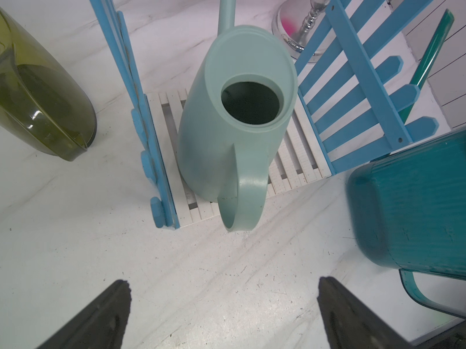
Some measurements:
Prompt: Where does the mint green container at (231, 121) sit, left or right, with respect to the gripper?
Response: right

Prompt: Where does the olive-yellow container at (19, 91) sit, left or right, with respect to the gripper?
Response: left

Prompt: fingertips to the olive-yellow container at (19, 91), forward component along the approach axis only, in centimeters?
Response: 12.7

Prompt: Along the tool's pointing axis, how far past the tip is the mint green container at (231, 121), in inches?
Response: 3.3

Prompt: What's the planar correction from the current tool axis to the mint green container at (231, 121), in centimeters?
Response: 1.4 to the right, 5.5 up

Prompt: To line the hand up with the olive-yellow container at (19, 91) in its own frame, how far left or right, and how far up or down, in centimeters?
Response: 17.5 to the left, 7.1 up

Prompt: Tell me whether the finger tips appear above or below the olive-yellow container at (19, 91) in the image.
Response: below

